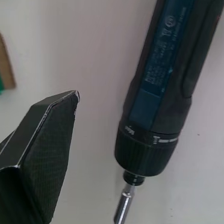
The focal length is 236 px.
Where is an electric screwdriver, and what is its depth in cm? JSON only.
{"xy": [183, 40], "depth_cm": 11.9}
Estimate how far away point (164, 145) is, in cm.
13.6
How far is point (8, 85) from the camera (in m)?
0.180
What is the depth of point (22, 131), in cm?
6.7
